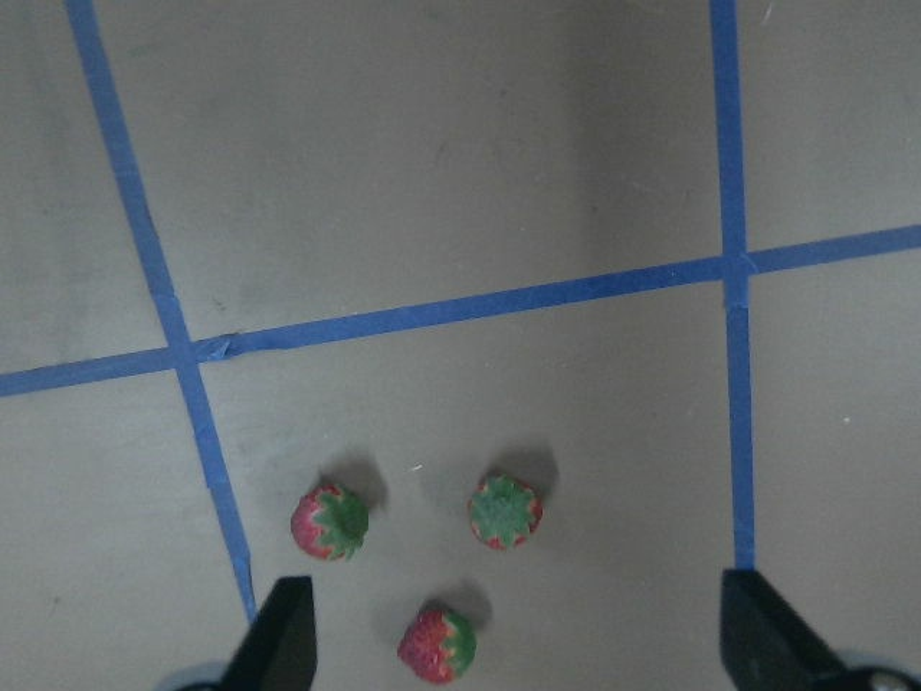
Prompt: Is the gripper going to be short of the strawberry located at column 331, row 517 even after moving 5.4 cm in the direction it points? Answer yes or no.
Response: Yes.

Prompt: Which way is the strawberry located at column 331, row 517 from the gripper, left or right?
Response: Left.

